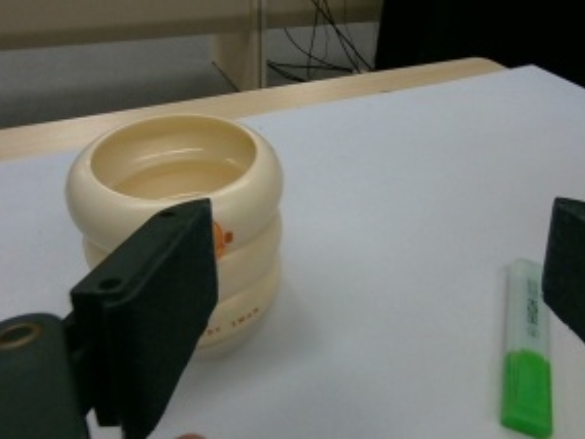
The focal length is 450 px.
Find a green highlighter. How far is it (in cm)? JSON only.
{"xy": [526, 409], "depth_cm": 22.4}
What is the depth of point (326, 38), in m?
2.03
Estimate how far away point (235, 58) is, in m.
2.00
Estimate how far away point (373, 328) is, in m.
0.27
